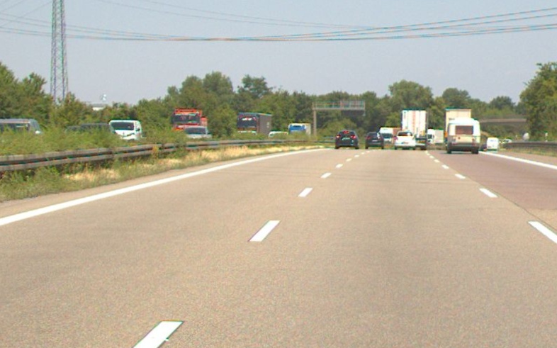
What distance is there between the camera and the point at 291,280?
881 inches

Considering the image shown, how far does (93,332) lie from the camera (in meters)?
17.0

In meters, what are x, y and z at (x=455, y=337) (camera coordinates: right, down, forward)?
(1.21, 1.11, 16.69)

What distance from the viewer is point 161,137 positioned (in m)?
78.1

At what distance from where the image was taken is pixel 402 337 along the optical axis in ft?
54.6

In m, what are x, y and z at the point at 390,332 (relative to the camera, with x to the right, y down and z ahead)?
(0.79, 1.11, 17.11)

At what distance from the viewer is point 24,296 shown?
20.2 m

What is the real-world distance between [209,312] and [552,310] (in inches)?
106

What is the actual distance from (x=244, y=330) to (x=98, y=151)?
44.4 m

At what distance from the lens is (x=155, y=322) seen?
57.9 ft

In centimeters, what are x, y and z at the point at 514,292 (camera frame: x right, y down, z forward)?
(203, 101, 2085)

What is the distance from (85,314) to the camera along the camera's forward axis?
18.4 meters

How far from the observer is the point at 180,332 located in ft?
55.5

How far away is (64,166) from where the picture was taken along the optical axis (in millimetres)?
52300

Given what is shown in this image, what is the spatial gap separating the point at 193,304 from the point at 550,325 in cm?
317

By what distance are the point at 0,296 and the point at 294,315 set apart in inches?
109
